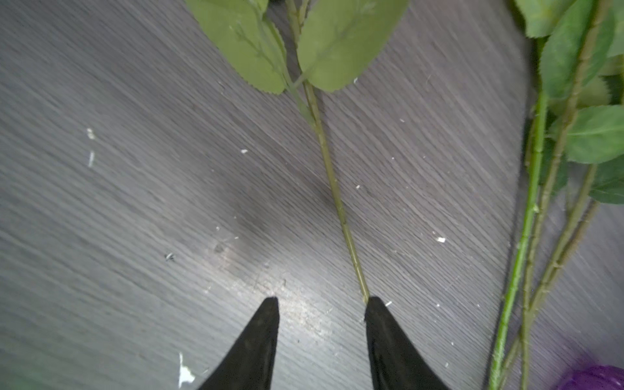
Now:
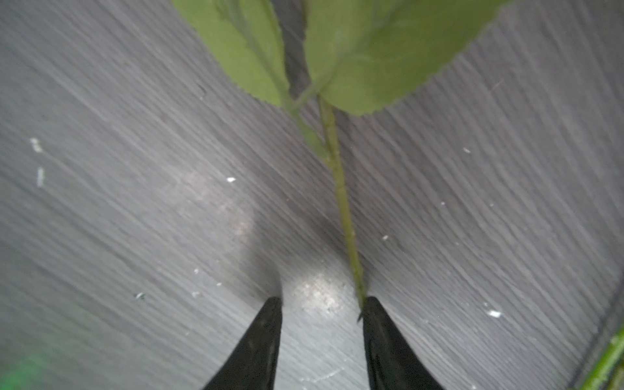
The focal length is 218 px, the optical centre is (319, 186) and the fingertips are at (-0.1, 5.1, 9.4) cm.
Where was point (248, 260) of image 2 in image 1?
[259, 214]
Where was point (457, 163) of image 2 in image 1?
[398, 129]
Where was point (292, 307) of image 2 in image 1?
[295, 252]
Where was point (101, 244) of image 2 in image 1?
[138, 212]
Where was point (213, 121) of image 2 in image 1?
[230, 108]
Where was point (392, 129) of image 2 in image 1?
[352, 108]
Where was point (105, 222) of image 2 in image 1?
[143, 192]
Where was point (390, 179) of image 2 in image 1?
[356, 143]
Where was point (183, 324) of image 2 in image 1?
[206, 278]
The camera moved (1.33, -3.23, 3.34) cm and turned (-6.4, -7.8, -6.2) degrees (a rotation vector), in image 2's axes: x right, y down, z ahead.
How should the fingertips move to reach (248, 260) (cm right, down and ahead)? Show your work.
Match in image 1: (259, 214)
Lens distortion: small
Corrected for the turn = (259, 214) rotated by (6.4, 7.8, 6.2) degrees = (289, 184)
Disparity in y = 184 − 260 = -76 px
Pixels from centre = 184 − 186 = -2 px
Depth = (focal length × move down − pixels from centre × move ahead) / disparity = (218 × (-3.23) − (-2) × 3.34) / (-76) = (-704.14 − (-6.68)) / (-76) = -697.46 / (-76) = 9.2 cm
Right of the camera ≈ -3.0 cm
Down from the camera ≈ 2.9 cm
From the fingertips = (right, down, depth) − fingertips = (-3.0, 2.9, 9.2) − (-0.1, 5.1, 9.4) = (-2.9, -2.2, -0.2) cm
Between the fingers? no
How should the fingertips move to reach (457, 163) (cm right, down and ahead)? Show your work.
Match in image 1: (398, 129)
Lens distortion: small, but non-square pixels can throw off triangulation
Depth by eye ≈ 9.1 cm
Right of the camera = (x − centre x) × depth / focal length = (457 − 319) × 9.1 / 218 = 5.8 cm
Down from the camera = (y − centre y) × depth / focal length = (163 − 186) × 9.1 / 218 = -1.0 cm
From the fingertips = (right, down, depth) − fingertips = (5.8, -1.0, 9.1) − (-0.1, 5.1, 9.4) = (5.9, -6.1, -0.3) cm
Between the fingers? no
